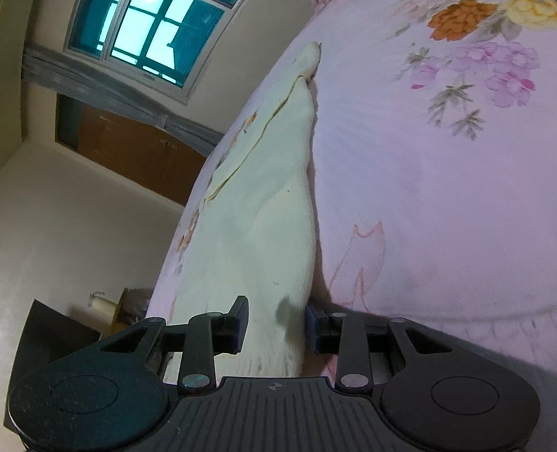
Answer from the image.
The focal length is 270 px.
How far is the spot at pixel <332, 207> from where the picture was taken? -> Close to 16.8 cm.
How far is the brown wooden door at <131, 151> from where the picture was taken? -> Close to 235.8 cm.
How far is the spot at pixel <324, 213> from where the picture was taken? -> Close to 17.4 cm.
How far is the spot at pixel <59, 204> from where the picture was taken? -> Close to 206.8 cm.
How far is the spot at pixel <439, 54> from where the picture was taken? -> Close to 12.7 cm.
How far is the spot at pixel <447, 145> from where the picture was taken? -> Close to 10.5 cm.
